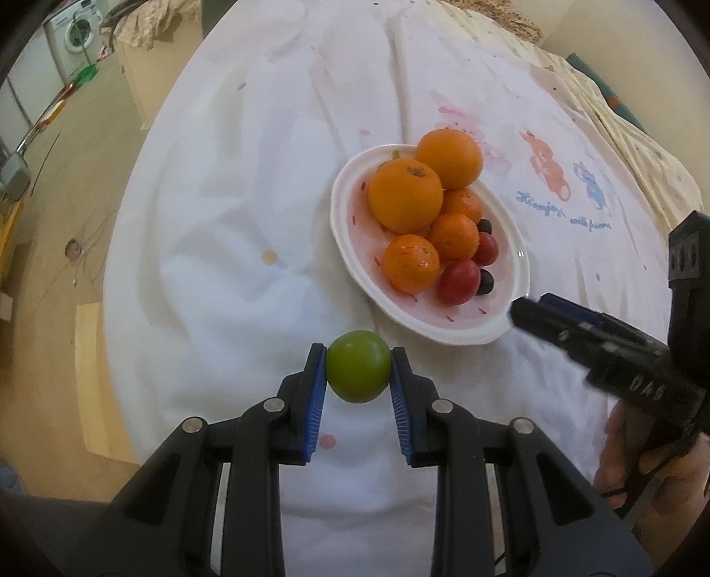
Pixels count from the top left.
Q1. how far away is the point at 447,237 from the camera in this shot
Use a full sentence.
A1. The point at 447,237 is at a depth of 20.5 cm.

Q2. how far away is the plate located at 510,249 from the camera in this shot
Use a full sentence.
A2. The plate located at 510,249 is at a depth of 24.4 cm.

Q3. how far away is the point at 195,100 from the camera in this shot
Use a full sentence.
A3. The point at 195,100 is at a depth of 19.4 cm.

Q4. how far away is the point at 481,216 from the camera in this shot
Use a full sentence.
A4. The point at 481,216 is at a depth of 23.4 cm.

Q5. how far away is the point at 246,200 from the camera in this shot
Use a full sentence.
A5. The point at 246,200 is at a depth of 17.2 cm.

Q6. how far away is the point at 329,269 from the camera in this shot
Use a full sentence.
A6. The point at 329,269 is at a depth of 19.0 cm.

